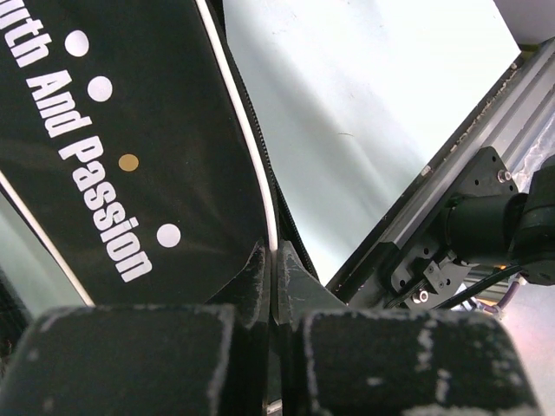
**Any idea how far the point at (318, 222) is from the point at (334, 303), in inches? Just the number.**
7.6

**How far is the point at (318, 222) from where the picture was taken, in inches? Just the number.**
10.9

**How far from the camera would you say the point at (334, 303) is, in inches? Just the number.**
3.3

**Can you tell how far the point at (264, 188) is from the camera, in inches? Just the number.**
5.3

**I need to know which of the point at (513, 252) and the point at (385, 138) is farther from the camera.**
point at (385, 138)

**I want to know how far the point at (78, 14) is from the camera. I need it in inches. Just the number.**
7.6

